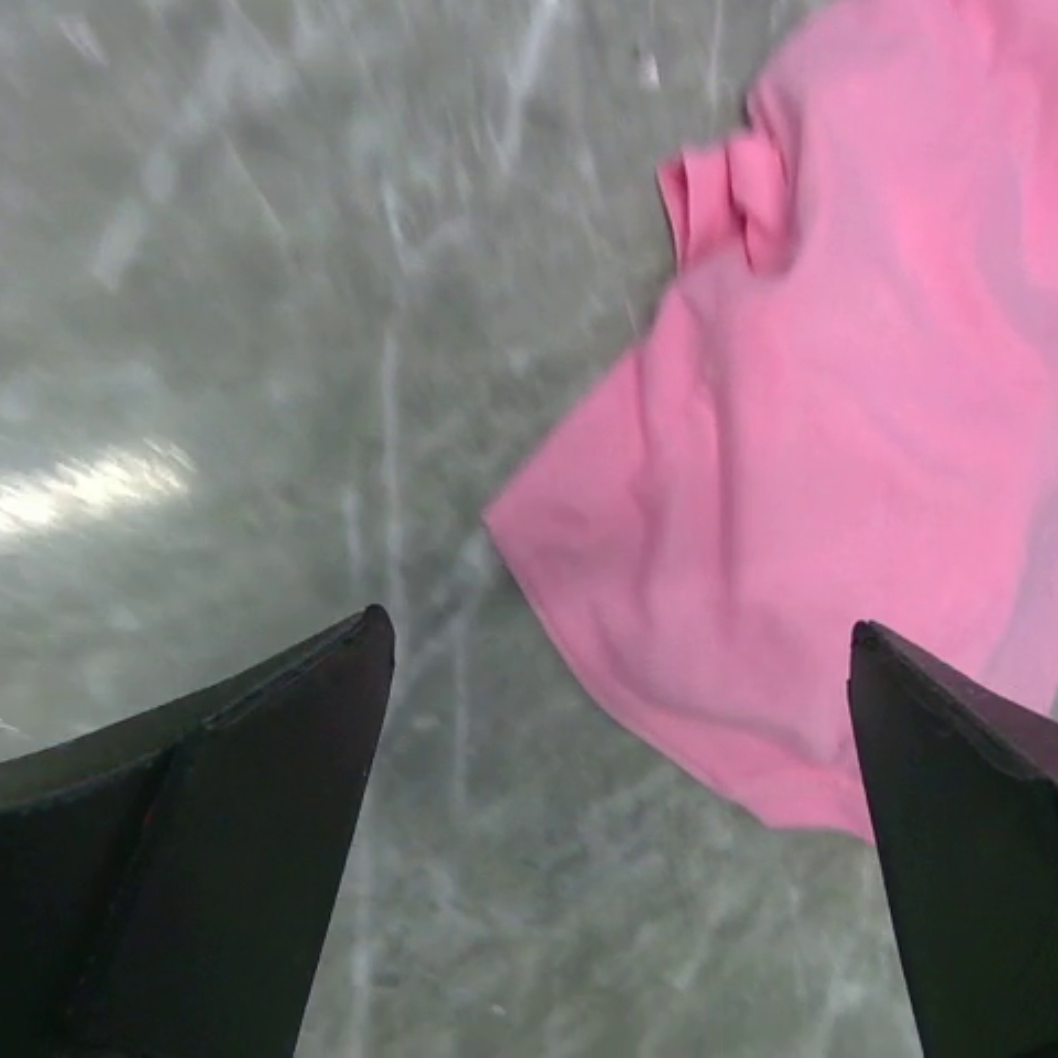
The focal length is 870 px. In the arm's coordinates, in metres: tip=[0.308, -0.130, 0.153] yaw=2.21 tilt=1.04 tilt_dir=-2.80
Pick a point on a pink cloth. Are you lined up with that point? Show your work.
Pink cloth: at (878, 408)
Going straight down, the gripper lands at: (436, 622)
Error right in the image ~ 0.135 m
Error up in the image ~ 0.075 m
Image right, in the arm's axes = (cos(yaw), sin(yaw)) = (cos(2.21), sin(2.21)) = (-0.597, 0.803)
Image up, in the arm's axes = (-sin(yaw), cos(yaw)) = (-0.803, -0.597)
Move = error right * image right + error up * image up = 0.135 * (-0.597, 0.803) + 0.075 * (-0.803, -0.597) = (-0.141, 0.064) m
Goal = tip + move = (0.308, -0.130) + (-0.141, 0.064) = (0.167, -0.066) m
Distance to move = sqrt((-0.141)**2 + 0.064**2) = 0.155 m
Lined up (within 0.02 m)? 0.155 >= 0.02, so no
